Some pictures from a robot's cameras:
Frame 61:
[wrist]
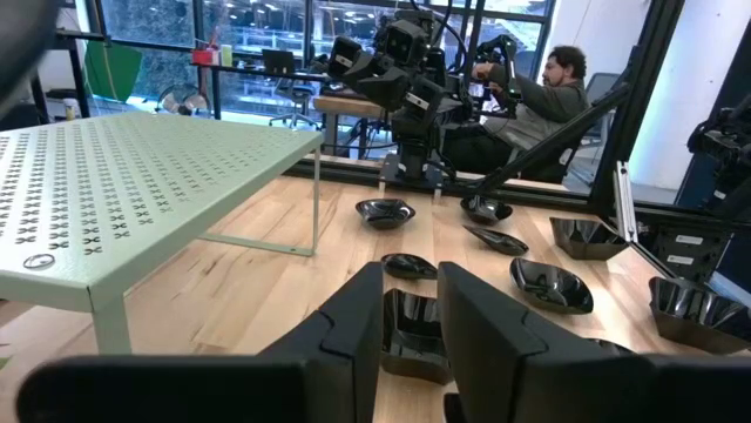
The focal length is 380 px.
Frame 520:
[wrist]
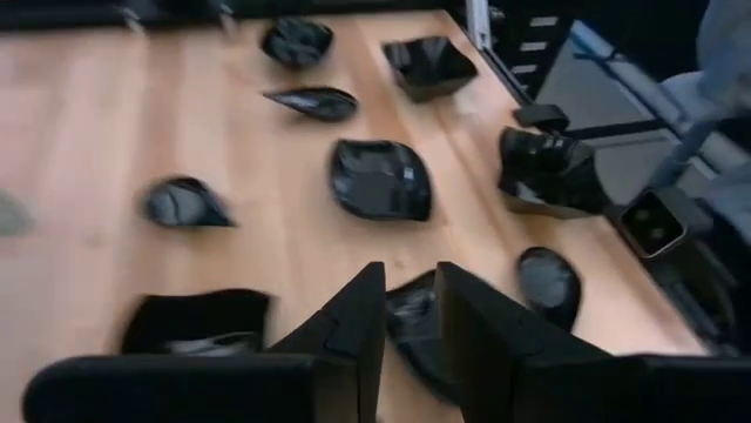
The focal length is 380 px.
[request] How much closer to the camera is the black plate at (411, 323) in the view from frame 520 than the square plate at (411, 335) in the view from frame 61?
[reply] 3.9 inches.
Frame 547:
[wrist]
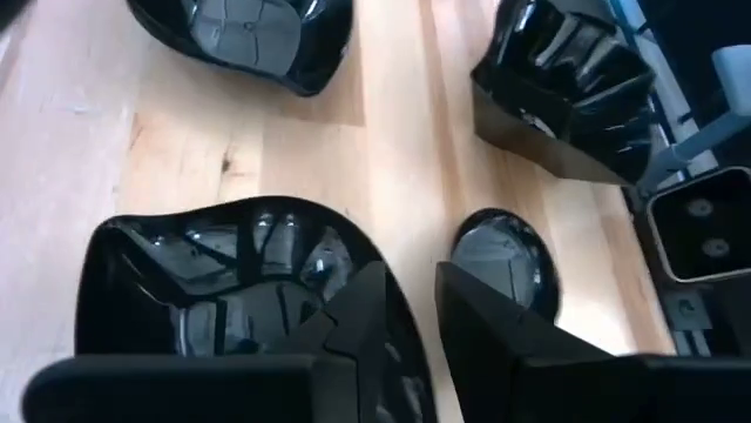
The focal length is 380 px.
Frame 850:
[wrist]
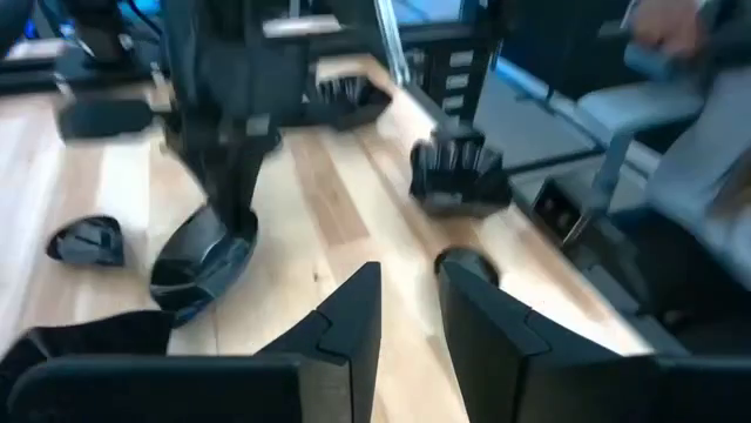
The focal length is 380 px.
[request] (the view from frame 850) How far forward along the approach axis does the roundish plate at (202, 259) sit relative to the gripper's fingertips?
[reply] 5.7 inches.
